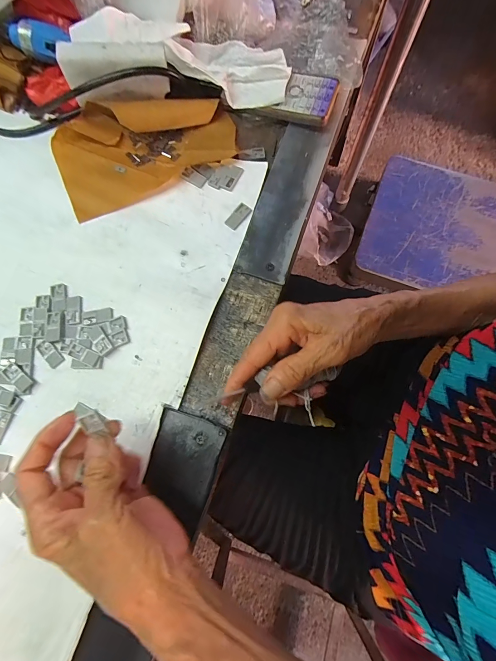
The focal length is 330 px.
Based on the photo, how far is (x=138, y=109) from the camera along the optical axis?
355 millimetres

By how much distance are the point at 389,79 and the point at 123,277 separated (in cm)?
69.5

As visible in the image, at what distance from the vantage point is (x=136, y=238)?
0.340 m

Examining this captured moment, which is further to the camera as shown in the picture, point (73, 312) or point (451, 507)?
point (73, 312)

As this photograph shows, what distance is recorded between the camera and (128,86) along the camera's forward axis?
1.178 feet

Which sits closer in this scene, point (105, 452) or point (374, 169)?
point (105, 452)

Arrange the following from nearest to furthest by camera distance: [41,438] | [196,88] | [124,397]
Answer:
[41,438], [124,397], [196,88]

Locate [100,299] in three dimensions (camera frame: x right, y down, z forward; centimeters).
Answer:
(-14.1, -2.9, 31.8)

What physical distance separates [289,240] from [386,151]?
3.757ft

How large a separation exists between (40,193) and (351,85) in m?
0.369

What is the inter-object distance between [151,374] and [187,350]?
0.038 m

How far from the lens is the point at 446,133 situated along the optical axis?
123.3cm

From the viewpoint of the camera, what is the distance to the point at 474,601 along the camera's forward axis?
0.195 meters

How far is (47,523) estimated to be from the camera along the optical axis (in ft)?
0.594

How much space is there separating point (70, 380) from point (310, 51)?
438 millimetres

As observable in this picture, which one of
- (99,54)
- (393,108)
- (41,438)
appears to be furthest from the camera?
(393,108)

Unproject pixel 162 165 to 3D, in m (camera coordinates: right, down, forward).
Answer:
(-0.094, -0.182, 0.366)

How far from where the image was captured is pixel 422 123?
1242 mm

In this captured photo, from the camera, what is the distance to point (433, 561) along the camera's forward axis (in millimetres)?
232

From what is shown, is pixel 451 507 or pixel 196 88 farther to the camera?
pixel 196 88

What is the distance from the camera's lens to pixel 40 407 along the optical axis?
0.294 metres

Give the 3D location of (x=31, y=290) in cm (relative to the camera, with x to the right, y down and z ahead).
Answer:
(-21.2, -3.9, 32.4)

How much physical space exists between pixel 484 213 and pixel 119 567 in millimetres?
1188
